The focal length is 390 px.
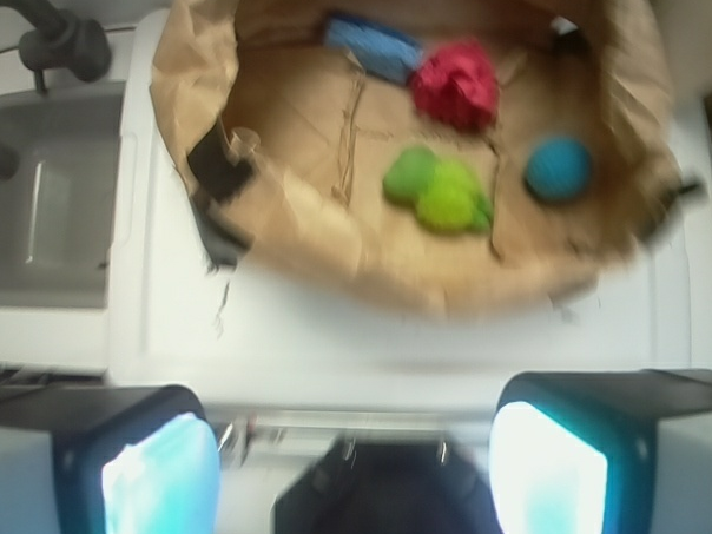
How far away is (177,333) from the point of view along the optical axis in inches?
10.47

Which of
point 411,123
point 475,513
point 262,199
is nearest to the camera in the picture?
point 262,199

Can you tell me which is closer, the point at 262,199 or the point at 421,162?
the point at 262,199

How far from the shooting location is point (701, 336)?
0.260m

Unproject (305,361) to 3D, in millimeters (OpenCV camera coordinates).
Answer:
(-34, 64, 263)

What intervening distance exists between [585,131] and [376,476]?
267 millimetres

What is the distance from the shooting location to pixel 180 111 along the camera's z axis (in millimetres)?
161

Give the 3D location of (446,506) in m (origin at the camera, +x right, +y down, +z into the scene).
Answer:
(0.053, 0.138, 0.218)

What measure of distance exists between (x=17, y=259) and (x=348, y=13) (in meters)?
0.368

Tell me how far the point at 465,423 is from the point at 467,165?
177 millimetres

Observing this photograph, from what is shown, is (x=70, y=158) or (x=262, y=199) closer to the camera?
(x=262, y=199)

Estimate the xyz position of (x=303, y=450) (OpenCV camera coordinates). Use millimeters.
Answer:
(-35, 124, 256)

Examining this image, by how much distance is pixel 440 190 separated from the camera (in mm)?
245

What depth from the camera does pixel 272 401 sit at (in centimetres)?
26.0

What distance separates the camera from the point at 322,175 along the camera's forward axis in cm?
27.2

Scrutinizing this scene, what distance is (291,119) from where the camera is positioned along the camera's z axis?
0.277m

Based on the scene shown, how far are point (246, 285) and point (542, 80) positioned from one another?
256 millimetres

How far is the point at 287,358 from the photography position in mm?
263

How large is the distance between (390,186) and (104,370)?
0.243 meters

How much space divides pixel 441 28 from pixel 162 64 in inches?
7.84

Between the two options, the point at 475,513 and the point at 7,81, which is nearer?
the point at 475,513

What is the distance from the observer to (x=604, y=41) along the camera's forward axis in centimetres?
19.8

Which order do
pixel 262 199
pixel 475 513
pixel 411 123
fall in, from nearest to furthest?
1. pixel 262 199
2. pixel 475 513
3. pixel 411 123
